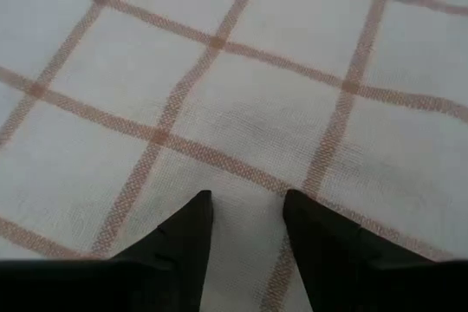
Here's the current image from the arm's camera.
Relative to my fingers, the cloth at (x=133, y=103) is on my left.
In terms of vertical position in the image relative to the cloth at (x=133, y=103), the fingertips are further down.
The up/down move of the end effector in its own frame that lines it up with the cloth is 3.7 cm up.
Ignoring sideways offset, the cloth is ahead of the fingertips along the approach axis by 2.6 cm.
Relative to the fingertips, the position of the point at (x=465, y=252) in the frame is lower.
